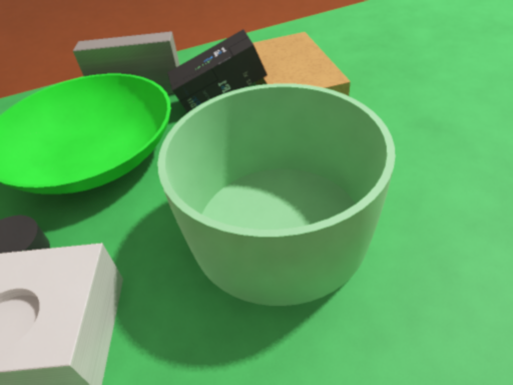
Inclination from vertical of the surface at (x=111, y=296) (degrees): 0
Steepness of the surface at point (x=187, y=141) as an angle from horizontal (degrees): 88
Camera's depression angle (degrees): 45
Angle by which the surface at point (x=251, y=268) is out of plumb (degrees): 4
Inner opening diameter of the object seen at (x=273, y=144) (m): 0.146
